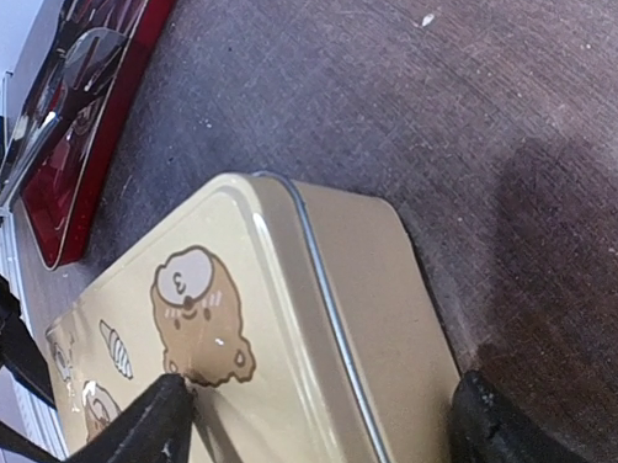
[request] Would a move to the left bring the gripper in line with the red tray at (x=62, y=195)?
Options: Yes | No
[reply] Yes
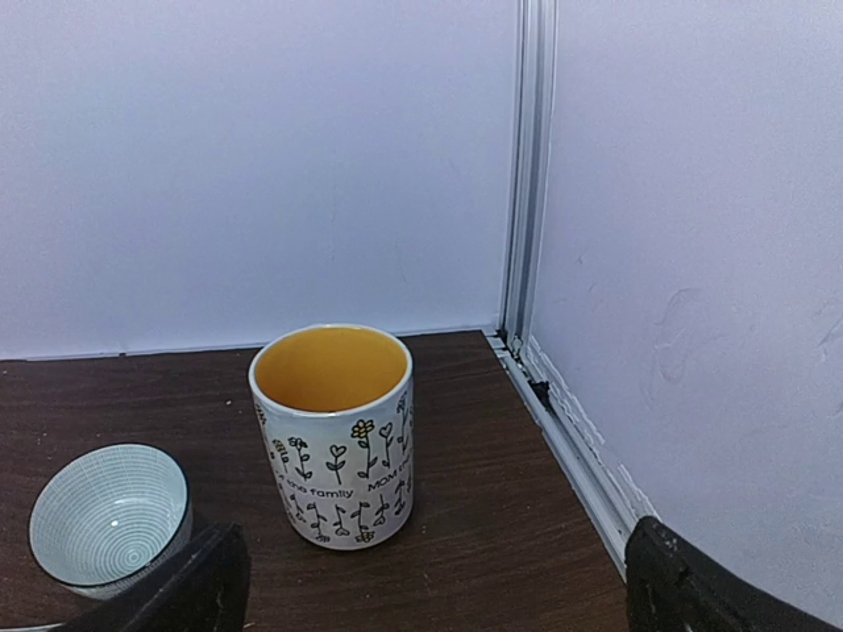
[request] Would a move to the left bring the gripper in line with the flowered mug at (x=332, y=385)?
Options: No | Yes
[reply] Yes
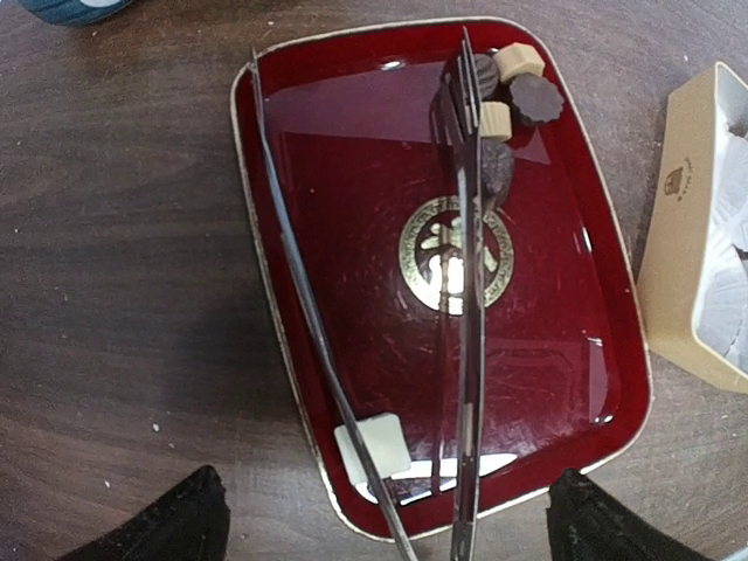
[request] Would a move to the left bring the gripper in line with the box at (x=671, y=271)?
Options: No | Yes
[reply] No
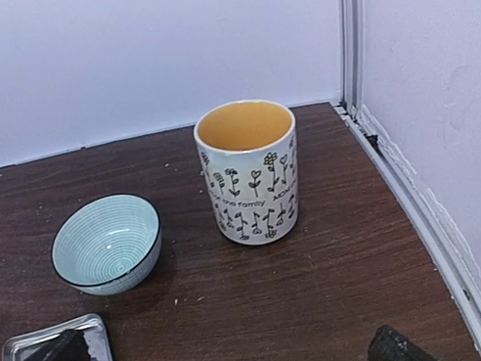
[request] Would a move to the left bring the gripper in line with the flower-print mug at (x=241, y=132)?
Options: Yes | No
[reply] No
